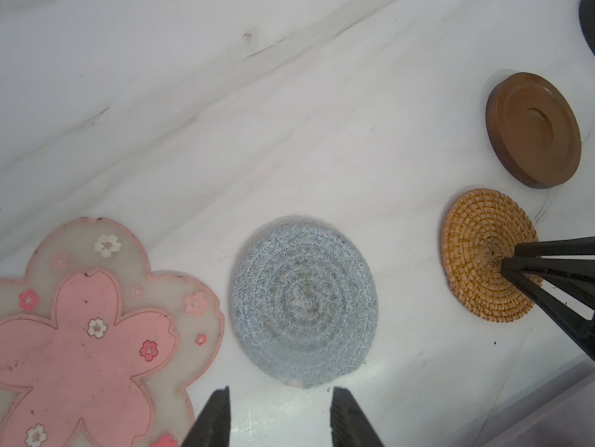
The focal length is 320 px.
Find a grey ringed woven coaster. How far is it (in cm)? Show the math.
Pixel: (303, 294)
Opposite edges: (270, 228), (334, 377)
Size in the image = √((334 − 270)² + (377 − 228)²) = 162 px
Physical size ≈ 10.5 cm
Depth = focal length × physical size ÷ size in the image = 320 × 10.5 ÷ 162 = 20.7 cm
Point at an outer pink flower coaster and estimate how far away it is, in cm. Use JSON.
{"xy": [63, 359], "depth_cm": 17.7}
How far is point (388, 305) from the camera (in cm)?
23.9
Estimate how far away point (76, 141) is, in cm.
19.9
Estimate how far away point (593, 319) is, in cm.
20.4
